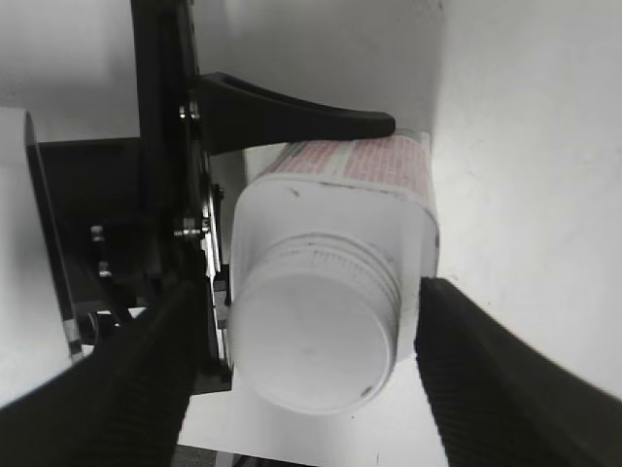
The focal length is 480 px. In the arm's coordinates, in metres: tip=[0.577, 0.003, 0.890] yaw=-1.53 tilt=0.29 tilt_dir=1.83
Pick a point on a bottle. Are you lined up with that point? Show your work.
Bottle: at (335, 242)
Going straight down, the gripper lands at: (308, 316)
Error right in the image ≈ 0.006 m
Error up in the image ≈ 0.020 m
Image right, in the arm's axes = (cos(yaw), sin(yaw)) = (cos(-1.53), sin(-1.53)) = (0.041, -0.999)
Image up, in the arm's axes = (-sin(yaw), cos(yaw)) = (0.999, 0.041)
Move = error right × image right + error up × image up = 0.006 × (0.041, -0.999) + 0.020 × (0.999, 0.041) = (0.020, -0.005) m
Target = tip + move = (0.577, 0.003) + (0.020, -0.005) = (0.597, -0.002) m
Length of the move = √(0.020² + (-0.005)²) = 0.021 m
Lined up (within 0.02 m)? 0.021 ≥ 0.02, so no
